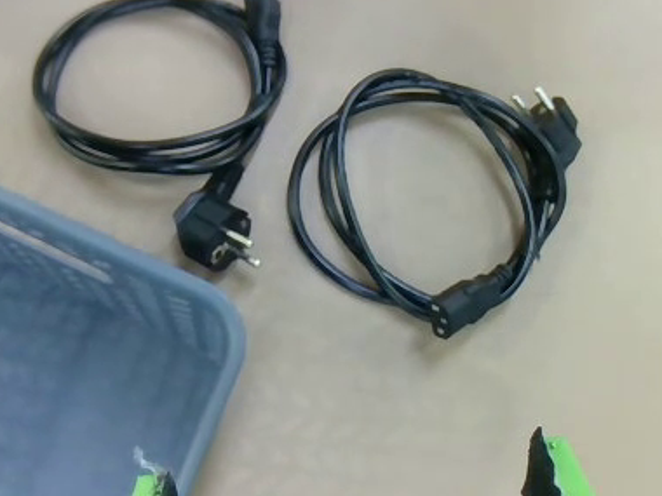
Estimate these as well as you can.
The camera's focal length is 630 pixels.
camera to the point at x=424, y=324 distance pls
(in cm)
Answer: 36.1cm
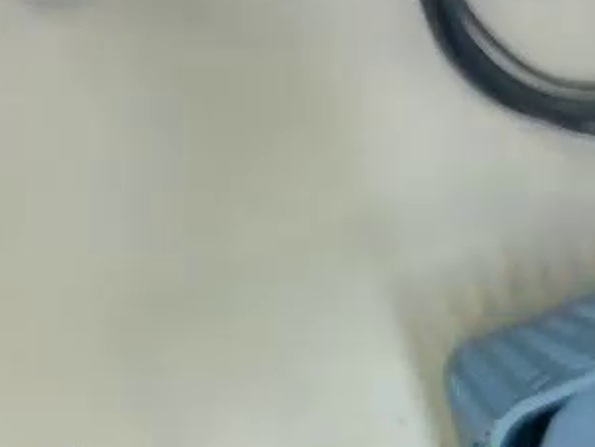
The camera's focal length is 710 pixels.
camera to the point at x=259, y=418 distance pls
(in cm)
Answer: 35.9cm
